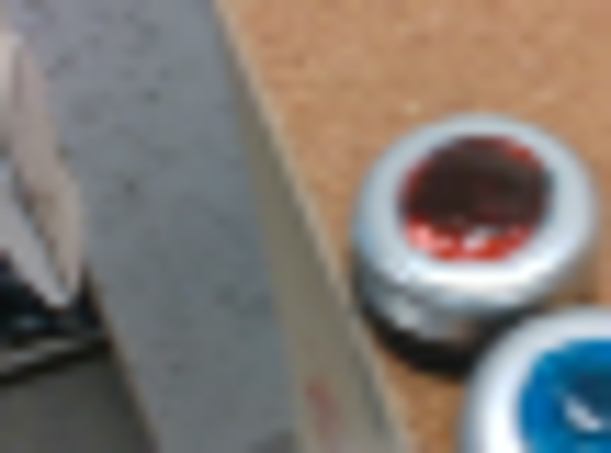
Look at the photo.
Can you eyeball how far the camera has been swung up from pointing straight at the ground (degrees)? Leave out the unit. 40
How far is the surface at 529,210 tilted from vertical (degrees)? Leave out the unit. 81
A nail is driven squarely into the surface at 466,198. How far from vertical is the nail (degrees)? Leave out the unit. 3
